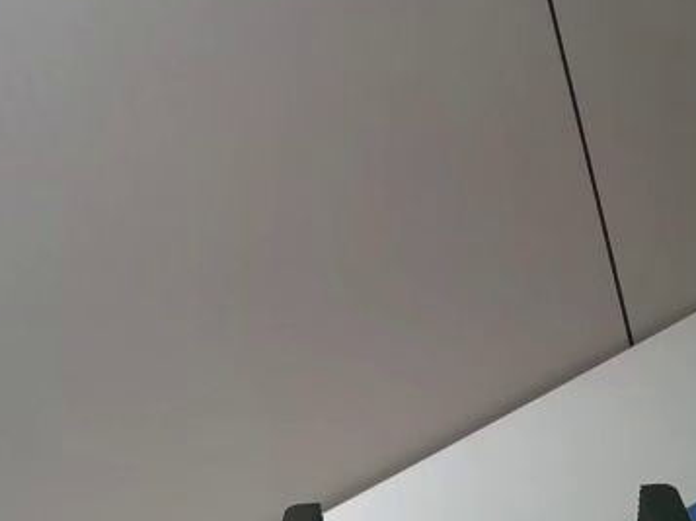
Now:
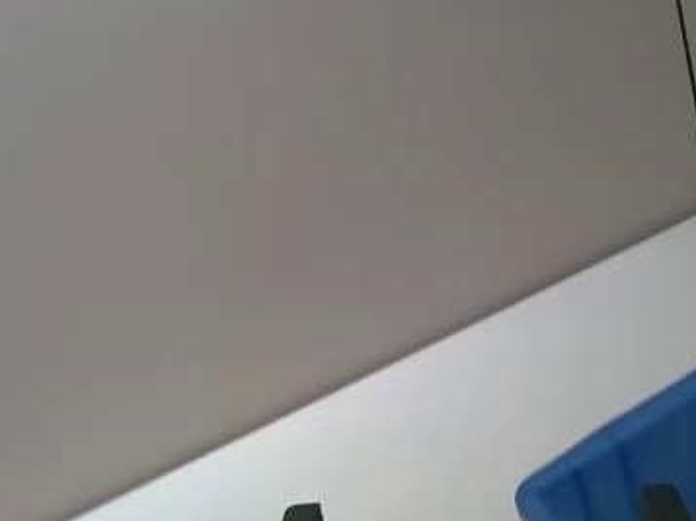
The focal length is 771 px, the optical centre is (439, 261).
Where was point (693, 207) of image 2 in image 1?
[610, 348]
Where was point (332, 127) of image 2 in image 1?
[235, 286]
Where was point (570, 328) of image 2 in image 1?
[484, 488]
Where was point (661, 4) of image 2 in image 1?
[569, 155]
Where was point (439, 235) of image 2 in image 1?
[349, 390]
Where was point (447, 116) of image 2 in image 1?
[356, 270]
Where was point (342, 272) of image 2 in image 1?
[245, 434]
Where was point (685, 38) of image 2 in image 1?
[594, 186]
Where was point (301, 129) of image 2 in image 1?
[201, 289]
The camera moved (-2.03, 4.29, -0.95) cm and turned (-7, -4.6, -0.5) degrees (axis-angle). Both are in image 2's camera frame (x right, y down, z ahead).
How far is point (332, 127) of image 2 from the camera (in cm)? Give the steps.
Same point in image 1: (235, 286)
Lens distortion: small
Corrected for the turn = (235, 286) rotated by (7, 4.6, 0.5) degrees = (300, 190)
Parallax in y = 190 − 127 = 63 px
Pixels from centre = 190 − 261 = -71 px
Depth = (focal length × move down − pixels from centre × move ahead) / parallax = (771 × 4.29 − (-71) × (-0.95)) / 63 = (3307.59 − 67.45) / 63 = 3240.14 / 63 = 51.4 cm
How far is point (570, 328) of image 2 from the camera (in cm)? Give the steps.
Same point in image 1: (484, 488)
Lens distortion: small
Corrected for the turn = (484, 488) rotated by (7, 4.6, 0.5) degrees = (543, 391)
Parallax in y = 391 − 328 = 63 px
Pixels from centre = 391 − 261 = 130 px
Depth = (focal length × move down − pixels from centre × move ahead) / parallax = (771 × 4.29 − 130 × (-0.95)) / 63 = (3307.59 − (-123.5)) / 63 = 3431.09 / 63 = 54.5 cm
